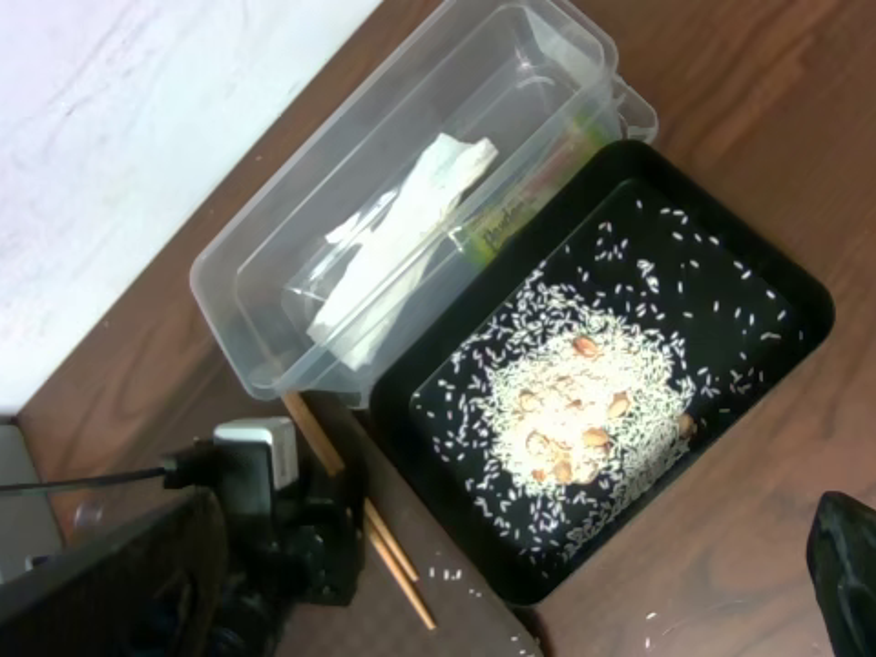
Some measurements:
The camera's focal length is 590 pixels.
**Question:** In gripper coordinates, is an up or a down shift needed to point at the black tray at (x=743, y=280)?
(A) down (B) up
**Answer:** A

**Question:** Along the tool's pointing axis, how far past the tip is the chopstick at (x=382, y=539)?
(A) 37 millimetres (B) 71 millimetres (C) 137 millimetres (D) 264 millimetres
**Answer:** D

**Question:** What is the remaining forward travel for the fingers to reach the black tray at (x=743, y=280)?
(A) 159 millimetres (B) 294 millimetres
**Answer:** B

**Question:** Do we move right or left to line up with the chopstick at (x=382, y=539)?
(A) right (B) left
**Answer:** B

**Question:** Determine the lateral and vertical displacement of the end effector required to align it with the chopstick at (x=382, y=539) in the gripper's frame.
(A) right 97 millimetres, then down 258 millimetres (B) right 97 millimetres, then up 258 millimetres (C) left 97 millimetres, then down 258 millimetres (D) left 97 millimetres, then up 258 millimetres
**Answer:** C

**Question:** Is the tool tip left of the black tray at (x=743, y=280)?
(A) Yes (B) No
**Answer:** A

